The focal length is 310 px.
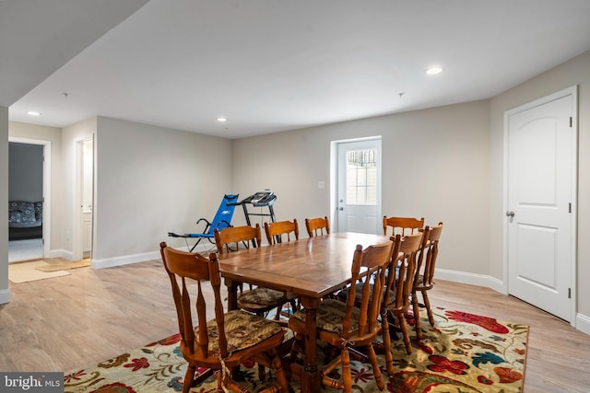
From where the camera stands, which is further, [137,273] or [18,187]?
[18,187]

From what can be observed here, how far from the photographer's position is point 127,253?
5105 millimetres

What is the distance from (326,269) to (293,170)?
4113mm

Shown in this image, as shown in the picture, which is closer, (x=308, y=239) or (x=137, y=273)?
(x=308, y=239)

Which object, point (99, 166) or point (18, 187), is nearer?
point (99, 166)

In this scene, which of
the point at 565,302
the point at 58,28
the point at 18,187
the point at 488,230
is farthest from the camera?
the point at 18,187

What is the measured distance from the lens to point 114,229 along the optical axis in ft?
16.2

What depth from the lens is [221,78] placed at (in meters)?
3.21

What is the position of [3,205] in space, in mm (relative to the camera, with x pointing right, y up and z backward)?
(-3132, -99, -3332)

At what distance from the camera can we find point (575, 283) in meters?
2.72

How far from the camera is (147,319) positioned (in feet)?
9.37

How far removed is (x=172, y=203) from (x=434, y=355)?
491cm

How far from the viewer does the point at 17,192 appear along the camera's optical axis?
796 cm

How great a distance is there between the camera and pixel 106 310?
3.09m

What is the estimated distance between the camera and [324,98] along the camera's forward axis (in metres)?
3.88

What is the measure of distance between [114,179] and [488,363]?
5203mm

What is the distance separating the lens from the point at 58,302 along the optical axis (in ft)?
11.0

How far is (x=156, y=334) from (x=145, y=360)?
426 mm

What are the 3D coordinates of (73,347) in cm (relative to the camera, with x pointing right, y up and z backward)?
(-168, -114, -235)

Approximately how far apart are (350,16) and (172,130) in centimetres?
452

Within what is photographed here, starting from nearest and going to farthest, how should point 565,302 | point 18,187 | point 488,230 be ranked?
1. point 565,302
2. point 488,230
3. point 18,187

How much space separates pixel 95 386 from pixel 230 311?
2.97 feet

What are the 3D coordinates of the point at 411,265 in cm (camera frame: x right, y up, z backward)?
(78, -46, -206)
